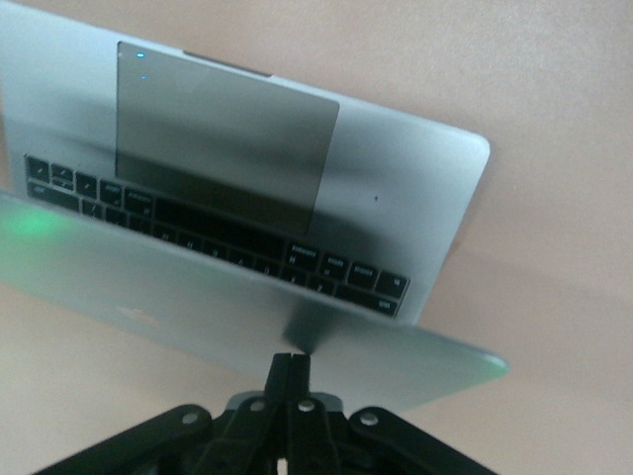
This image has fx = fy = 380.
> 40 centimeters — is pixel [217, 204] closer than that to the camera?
yes
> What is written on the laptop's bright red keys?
The keys are black, not red.
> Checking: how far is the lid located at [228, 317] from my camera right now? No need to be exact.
The camera is separated from the lid located at [228, 317] by 16 centimeters.
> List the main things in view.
A laptop, a black gripper and a beige surface.
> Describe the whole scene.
A silver laptop with black keys rests partly open on a plain beige surface, seen from above and upside down with its lid tilted toward the camera. A black gripper reaches in from the bottom of the view, its tip in front of the lid. A soft green glow shows on the left of the lid, and the picture is slightly blurry.
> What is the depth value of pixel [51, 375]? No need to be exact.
From the viewpoint of this photo, pixel [51, 375] is 35 centimeters away.
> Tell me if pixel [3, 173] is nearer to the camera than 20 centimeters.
no
